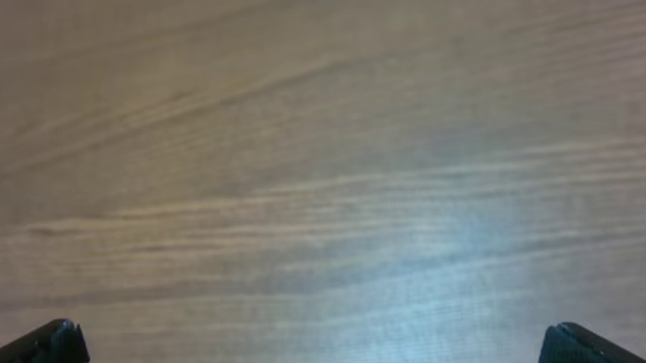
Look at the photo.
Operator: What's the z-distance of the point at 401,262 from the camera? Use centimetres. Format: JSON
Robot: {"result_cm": 36.1}
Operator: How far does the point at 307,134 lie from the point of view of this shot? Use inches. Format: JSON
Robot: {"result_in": 16.8}
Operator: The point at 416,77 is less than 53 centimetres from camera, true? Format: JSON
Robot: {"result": true}
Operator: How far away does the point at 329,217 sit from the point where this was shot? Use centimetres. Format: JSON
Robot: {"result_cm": 39.0}
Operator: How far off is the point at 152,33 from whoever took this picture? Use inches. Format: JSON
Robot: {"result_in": 20.8}
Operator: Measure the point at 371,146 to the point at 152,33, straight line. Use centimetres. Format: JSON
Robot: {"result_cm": 29.0}
